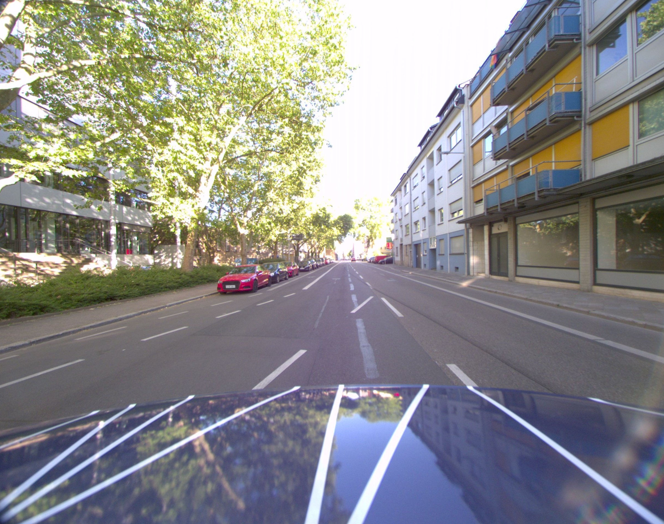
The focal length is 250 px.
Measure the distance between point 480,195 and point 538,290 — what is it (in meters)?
7.60

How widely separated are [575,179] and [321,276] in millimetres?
17828

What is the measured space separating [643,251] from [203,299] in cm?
2193

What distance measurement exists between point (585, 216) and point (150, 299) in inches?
694

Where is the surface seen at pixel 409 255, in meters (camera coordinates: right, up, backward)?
(10.90, 0.96, -34.19)

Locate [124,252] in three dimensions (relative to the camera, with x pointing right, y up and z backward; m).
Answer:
(-21.60, 0.99, -27.24)

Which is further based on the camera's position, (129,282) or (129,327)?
(129,282)

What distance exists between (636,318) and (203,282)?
59.4 feet

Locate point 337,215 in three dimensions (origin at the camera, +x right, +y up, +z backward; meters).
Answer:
(1.32, 9.36, -50.48)

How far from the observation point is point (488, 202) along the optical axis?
40.1ft

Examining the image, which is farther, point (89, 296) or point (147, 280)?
point (147, 280)

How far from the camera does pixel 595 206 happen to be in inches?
325

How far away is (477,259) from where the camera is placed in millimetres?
16476

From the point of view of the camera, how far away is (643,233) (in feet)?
39.4

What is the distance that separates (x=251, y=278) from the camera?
12635 mm

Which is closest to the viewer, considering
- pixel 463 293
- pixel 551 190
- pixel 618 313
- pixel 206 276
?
pixel 618 313

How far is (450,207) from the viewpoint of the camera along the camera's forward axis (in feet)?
66.1

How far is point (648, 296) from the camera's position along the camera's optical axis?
22.4ft

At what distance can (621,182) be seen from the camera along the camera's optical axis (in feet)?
21.8

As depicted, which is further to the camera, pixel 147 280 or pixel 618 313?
pixel 147 280

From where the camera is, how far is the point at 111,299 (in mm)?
9744

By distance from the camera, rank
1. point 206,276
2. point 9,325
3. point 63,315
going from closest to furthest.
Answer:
1. point 9,325
2. point 63,315
3. point 206,276

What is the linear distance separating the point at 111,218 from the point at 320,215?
23.9 m
